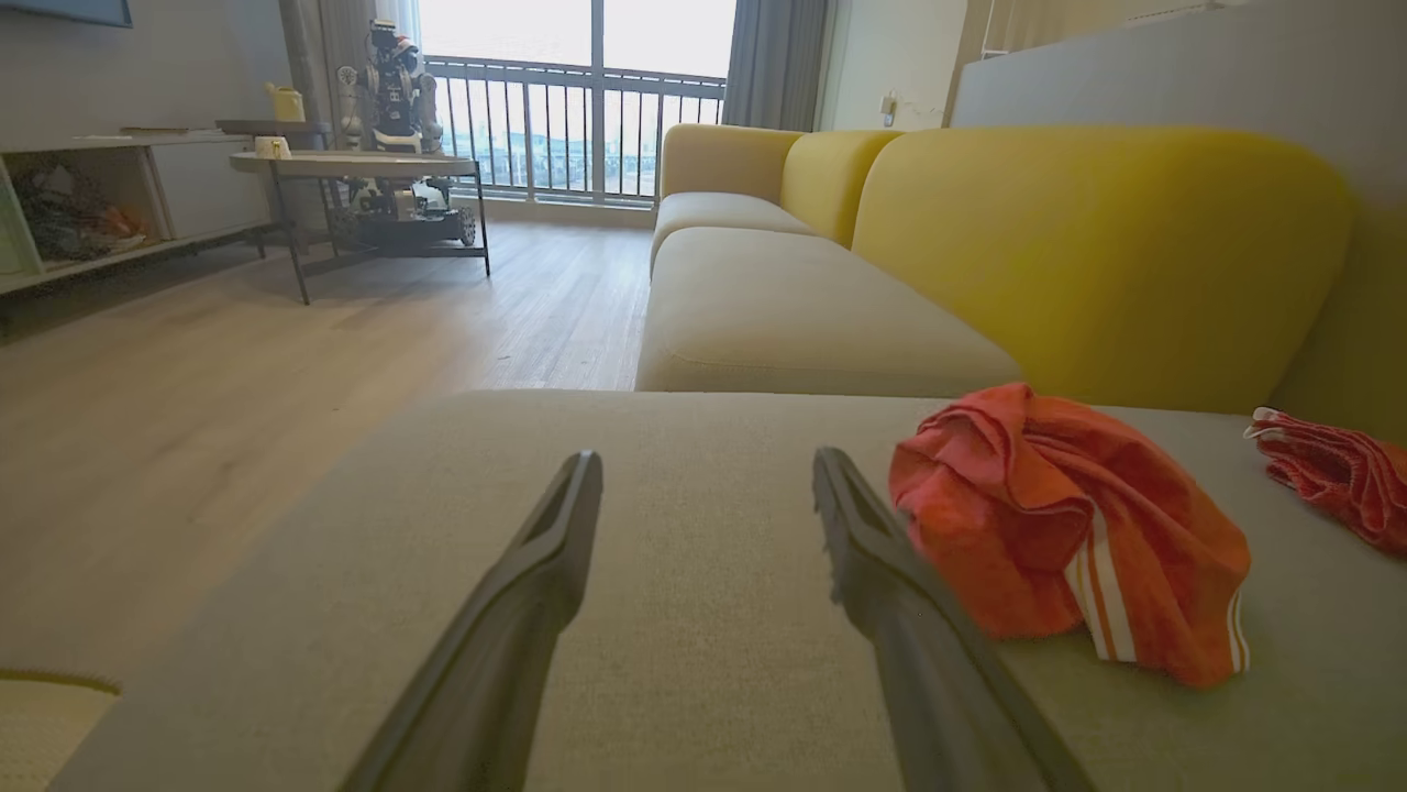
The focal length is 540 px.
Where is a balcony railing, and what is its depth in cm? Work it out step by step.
Position in the image: (530, 113)
Edge pixels: (566, 199), (575, 66)
Apparent span = sqrt((575 - 566)^2 + (199 - 66)^2) = 133 px
Actual span ≈ 83.0 cm
Distance = focal length * actual span / apparent span = 540 * 83.0 / 133 = 337.0 cm
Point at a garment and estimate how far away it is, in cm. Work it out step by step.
Position in the image: (1072, 531)
Edge pixels: (1053, 632), (1105, 416)
Apparent span = sqrt((1105 - 1053)^2 + (632 - 416)^2) = 222 px
Actual span ≈ 11.4 cm
Distance = focal length * actual span / apparent span = 540 * 11.4 / 222 = 27.7 cm
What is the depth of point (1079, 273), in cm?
74.3
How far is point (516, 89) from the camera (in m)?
3.435
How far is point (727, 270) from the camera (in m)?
1.136
